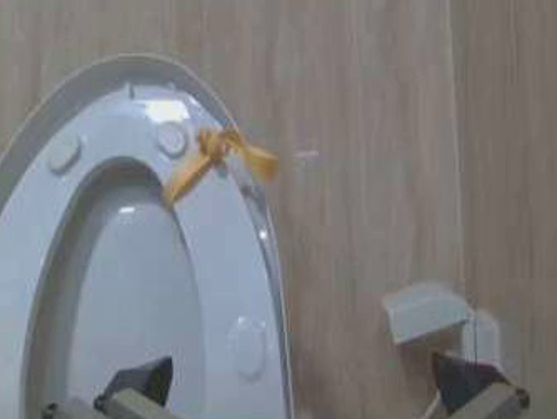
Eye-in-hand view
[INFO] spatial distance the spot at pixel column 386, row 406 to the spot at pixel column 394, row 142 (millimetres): 341
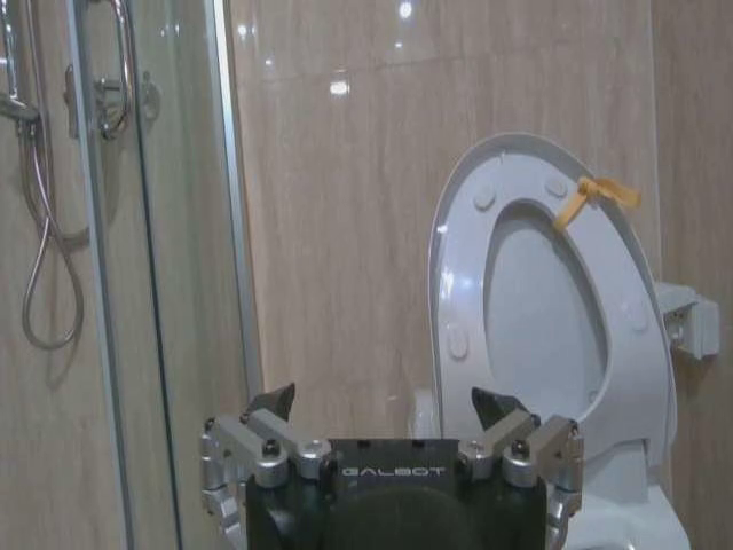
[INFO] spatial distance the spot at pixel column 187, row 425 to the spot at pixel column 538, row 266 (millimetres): 681
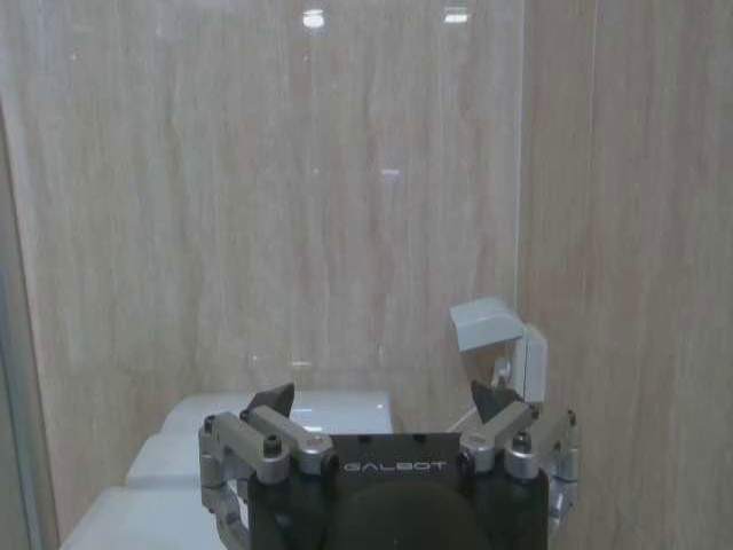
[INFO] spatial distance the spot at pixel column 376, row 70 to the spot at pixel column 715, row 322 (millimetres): 616
